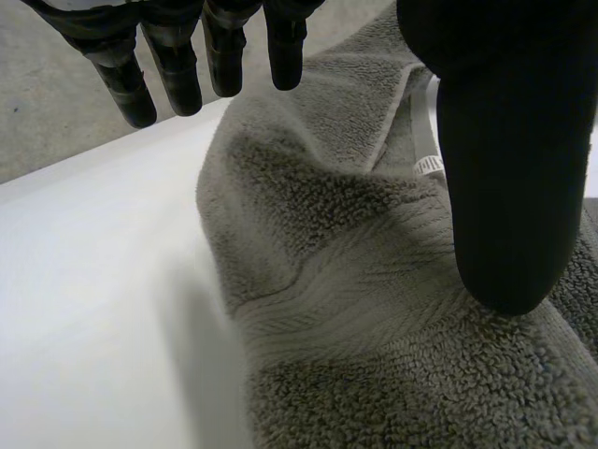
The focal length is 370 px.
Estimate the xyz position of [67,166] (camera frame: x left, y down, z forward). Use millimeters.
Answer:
(383, -102, 600)

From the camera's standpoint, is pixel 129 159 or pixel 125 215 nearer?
pixel 125 215

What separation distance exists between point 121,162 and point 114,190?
12.1cm

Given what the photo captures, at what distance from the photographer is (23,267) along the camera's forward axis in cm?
31.1

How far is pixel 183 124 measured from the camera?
2.053 ft

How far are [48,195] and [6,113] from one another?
0.247 m

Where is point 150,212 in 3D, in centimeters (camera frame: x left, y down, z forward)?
(13.8, -1.4, 33.8)

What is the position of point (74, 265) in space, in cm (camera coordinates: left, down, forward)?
(18.1, 3.0, 29.3)

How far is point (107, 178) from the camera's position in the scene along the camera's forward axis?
18.47 inches

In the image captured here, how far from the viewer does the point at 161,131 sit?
0.632 metres

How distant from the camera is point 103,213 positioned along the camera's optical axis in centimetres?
36.5

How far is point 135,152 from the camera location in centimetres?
54.6

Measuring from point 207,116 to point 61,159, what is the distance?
28.2 centimetres

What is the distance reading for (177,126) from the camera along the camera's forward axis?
2.044ft

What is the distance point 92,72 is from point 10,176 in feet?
0.749

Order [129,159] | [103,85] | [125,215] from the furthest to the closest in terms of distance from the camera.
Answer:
[103,85]
[129,159]
[125,215]

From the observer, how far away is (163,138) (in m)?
0.576

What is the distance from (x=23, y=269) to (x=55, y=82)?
0.454 metres

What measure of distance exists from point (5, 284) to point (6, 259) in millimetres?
54

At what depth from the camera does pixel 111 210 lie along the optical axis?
14.43 inches

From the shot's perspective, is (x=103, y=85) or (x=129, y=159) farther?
(x=103, y=85)

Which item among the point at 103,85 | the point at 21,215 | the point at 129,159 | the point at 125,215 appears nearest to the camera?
the point at 125,215
